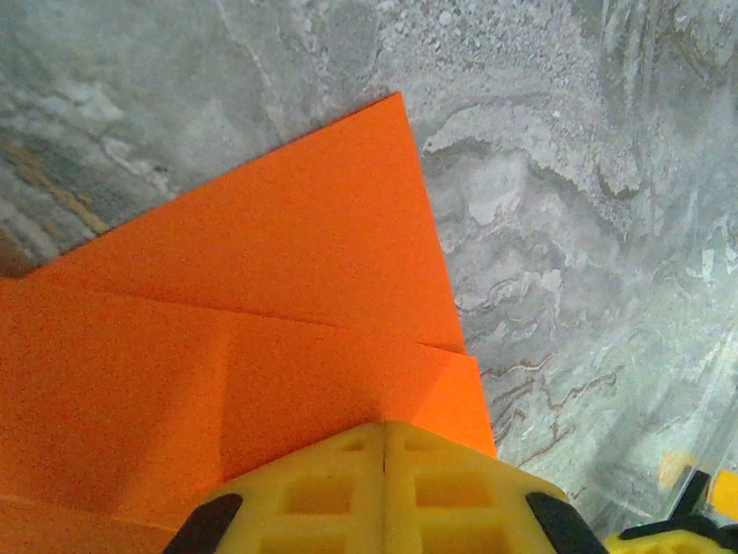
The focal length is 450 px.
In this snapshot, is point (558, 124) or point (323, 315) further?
point (558, 124)

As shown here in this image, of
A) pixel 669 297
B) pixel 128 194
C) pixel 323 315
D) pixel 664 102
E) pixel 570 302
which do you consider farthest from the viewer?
pixel 669 297

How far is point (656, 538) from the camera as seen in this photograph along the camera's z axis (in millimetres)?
194

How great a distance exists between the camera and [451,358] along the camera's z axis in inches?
4.00

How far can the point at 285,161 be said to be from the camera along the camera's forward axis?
6.7 centimetres

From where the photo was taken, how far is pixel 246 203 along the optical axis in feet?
0.209

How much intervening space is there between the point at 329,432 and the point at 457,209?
5.2cm

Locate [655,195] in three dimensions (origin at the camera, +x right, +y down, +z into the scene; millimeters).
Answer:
(114, -33, 182)

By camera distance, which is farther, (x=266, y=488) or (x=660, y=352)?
(x=660, y=352)

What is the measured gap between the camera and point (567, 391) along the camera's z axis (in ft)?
0.523

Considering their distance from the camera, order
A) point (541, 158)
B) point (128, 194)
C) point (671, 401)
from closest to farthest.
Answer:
point (128, 194), point (541, 158), point (671, 401)

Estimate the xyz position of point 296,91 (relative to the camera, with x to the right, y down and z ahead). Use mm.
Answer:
(-12, -28, 67)

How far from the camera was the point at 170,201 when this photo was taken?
58mm

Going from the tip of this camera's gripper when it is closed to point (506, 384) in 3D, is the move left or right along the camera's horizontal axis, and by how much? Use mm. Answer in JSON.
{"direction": "right", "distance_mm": 36}

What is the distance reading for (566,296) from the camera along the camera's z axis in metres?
0.144

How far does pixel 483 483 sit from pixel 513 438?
78mm

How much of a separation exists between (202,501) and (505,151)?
93mm

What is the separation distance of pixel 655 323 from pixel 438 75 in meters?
0.191

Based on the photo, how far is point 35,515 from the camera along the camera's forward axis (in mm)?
54

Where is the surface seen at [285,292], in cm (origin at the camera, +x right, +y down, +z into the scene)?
(-1.4, 0.2, 7.0)

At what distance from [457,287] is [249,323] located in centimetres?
5.2

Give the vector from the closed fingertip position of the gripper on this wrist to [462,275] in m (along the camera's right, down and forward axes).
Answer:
(0.019, -0.036, 0.011)

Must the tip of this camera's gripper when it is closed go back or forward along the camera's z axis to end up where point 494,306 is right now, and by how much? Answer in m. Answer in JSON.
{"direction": "forward", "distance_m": 0.023}

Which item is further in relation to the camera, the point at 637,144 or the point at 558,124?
the point at 637,144

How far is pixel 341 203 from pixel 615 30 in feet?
0.370

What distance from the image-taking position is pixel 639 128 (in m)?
0.158

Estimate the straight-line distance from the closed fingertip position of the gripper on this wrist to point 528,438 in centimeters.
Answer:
7.3
